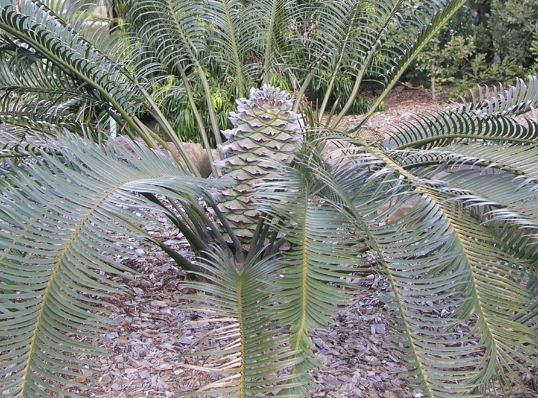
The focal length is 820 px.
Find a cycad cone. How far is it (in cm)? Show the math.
Pixel: (256, 151)
Opposite edges: (234, 231), (277, 88)
Size in pixels = sqrt((277 - 234)^2 + (231 - 88)^2) = 149 px
True size: about 51.0 cm
Depth = focal length * true size / size in pixels = 820 * 51.0 / 149 = 280.7 cm
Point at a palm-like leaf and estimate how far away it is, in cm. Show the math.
Pixel: (308, 251)
Opposite edges: (299, 158), (313, 363)
Size in pixels = sqrt((313 - 299)^2 + (363 - 158)^2) = 205 px
True size: about 53.6 cm
Depth = focal length * true size / size in pixels = 820 * 53.6 / 205 = 214.4 cm
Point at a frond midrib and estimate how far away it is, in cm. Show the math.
Pixel: (304, 274)
Opposite edges: (298, 349), (307, 183)
Size in pixels = sqrt((307 - 298)^2 + (349 - 183)^2) = 166 px
True size: about 41.5 cm
Depth = focal length * true size / size in pixels = 820 * 41.5 / 166 = 205.0 cm
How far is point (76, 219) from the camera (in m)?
1.920
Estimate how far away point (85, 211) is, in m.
1.940
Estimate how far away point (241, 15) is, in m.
3.549
